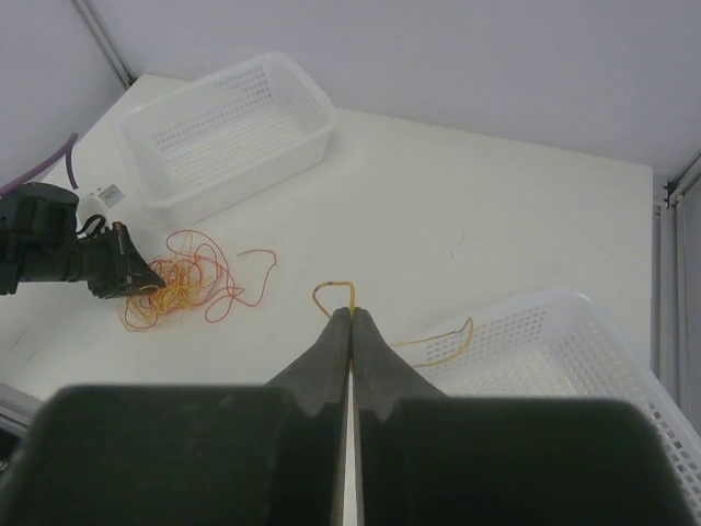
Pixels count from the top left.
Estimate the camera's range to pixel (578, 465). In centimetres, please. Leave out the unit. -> 3
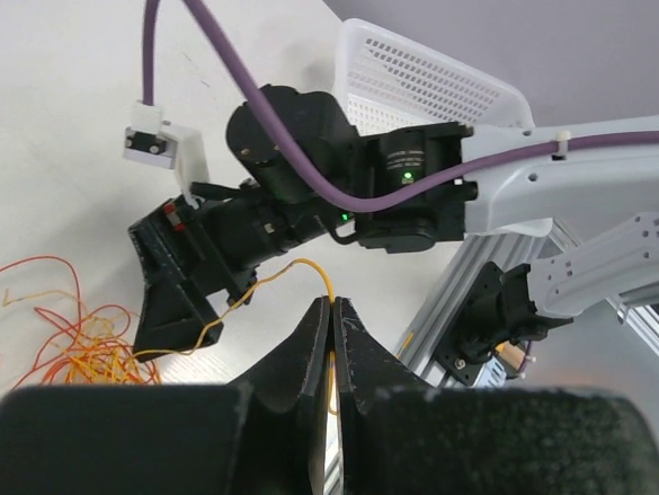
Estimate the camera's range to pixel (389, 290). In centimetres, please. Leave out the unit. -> 60
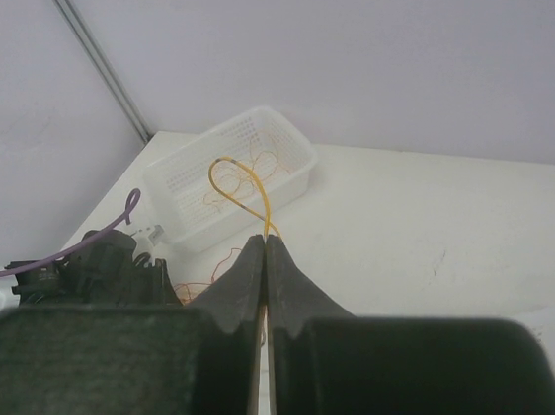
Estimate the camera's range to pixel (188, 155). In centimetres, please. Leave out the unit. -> 88
